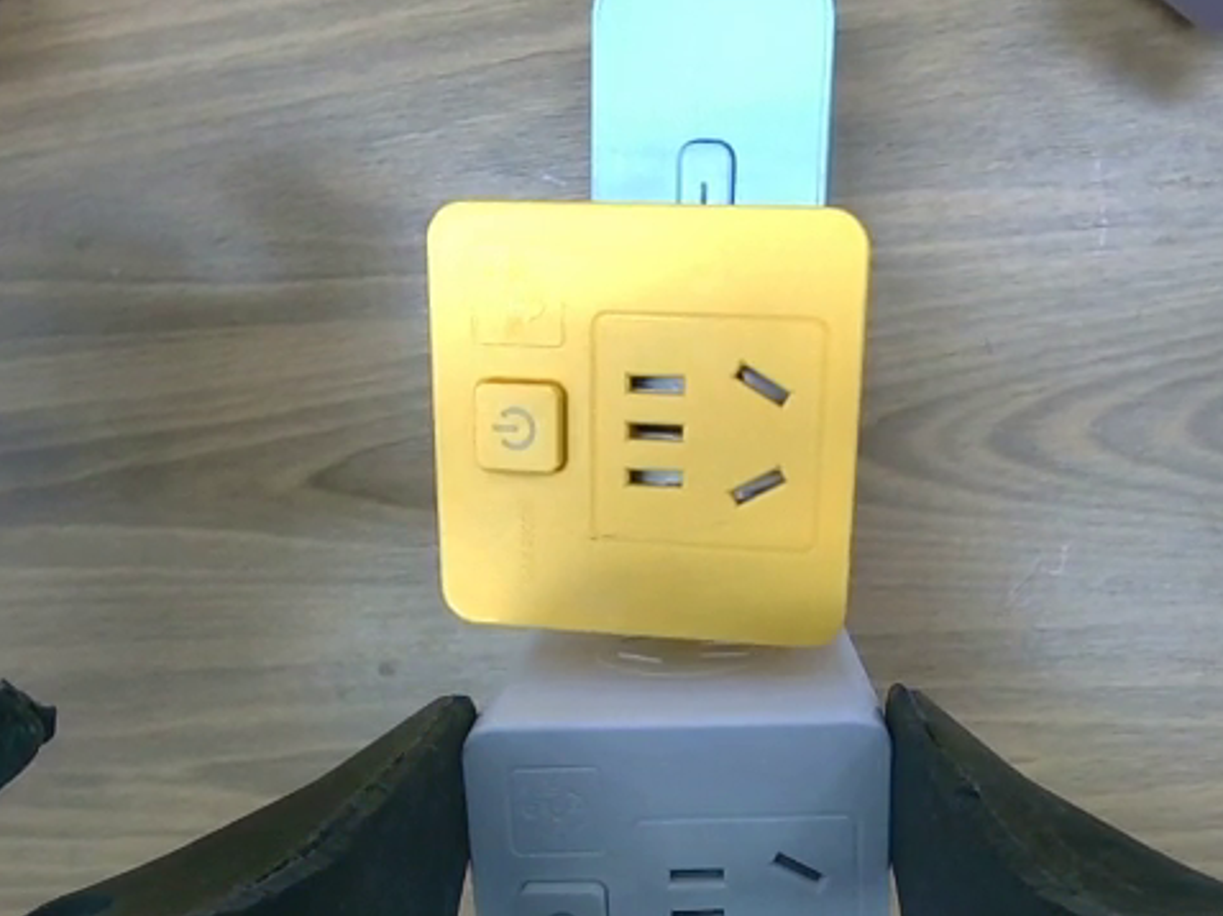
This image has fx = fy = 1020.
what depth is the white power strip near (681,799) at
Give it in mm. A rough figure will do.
About 135 millimeters.
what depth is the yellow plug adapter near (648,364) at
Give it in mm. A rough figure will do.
About 133 millimeters.
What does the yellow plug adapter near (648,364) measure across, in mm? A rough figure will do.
About 57 millimeters.
